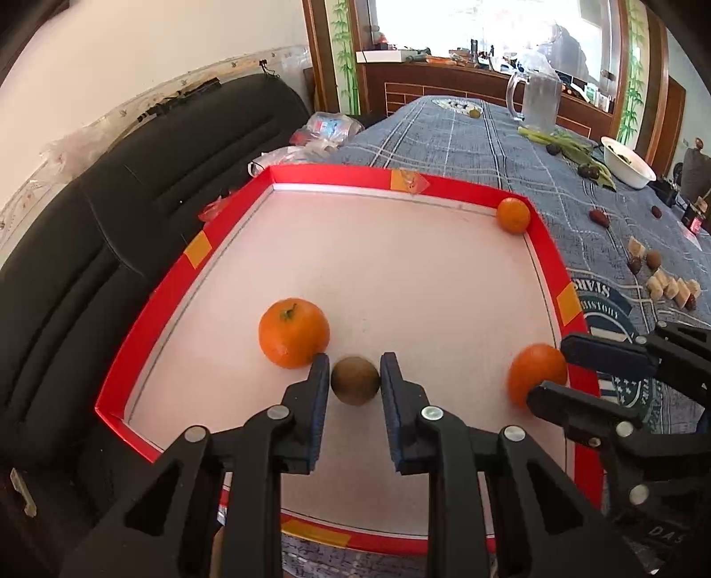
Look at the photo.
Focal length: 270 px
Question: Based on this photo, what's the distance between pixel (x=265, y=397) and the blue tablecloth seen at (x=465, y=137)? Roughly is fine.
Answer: About 45 centimetres.

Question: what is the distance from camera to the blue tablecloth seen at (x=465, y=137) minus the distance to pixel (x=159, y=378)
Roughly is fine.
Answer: About 23 centimetres.

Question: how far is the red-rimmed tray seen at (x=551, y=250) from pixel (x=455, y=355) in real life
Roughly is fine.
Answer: About 12 centimetres.

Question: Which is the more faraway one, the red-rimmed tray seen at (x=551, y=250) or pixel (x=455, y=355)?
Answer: The red-rimmed tray seen at (x=551, y=250).

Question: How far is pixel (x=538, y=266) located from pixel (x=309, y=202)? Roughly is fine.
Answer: About 21 centimetres.

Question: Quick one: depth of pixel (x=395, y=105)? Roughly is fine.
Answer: About 105 centimetres.

